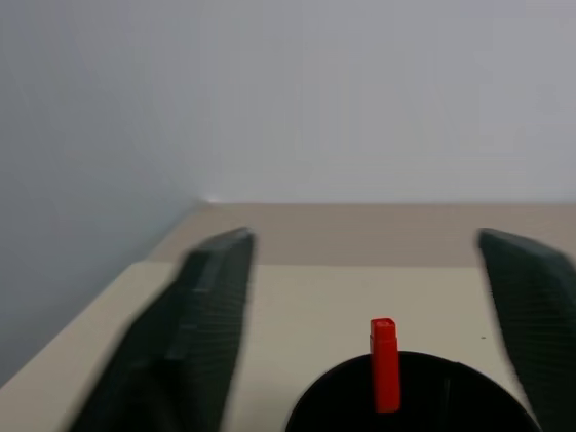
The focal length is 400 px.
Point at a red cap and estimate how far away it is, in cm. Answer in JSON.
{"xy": [383, 361], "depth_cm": 14.8}
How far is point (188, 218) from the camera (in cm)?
59.7
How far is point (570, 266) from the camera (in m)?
0.073
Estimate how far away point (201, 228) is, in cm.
56.3
